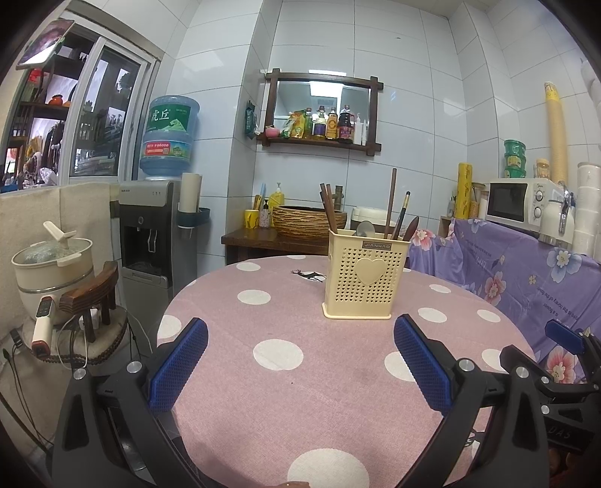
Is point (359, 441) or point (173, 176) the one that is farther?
point (173, 176)

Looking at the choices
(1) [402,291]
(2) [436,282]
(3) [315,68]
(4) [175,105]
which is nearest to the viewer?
(1) [402,291]

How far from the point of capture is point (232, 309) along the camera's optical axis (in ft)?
1.334

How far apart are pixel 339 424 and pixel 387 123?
157.3 centimetres

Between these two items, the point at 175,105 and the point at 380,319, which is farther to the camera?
the point at 175,105

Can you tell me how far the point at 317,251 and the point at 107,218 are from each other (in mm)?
1003

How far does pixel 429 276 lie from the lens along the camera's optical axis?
27.27 inches

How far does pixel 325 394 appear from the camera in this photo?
229 millimetres

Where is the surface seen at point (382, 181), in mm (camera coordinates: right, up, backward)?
(524, 447, -1363)

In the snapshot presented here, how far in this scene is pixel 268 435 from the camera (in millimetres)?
166

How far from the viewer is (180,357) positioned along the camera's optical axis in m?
0.076

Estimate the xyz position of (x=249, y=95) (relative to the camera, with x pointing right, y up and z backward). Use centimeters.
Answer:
(-29.1, 87.8, -105.6)

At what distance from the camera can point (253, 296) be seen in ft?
1.543

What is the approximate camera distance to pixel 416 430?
0.165 metres

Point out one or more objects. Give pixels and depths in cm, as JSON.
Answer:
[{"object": "holder", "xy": [366, 273], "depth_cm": 38.5}]

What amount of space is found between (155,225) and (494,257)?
1.498m

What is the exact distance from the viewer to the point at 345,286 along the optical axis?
1.292 ft

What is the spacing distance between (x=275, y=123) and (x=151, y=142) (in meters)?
0.835
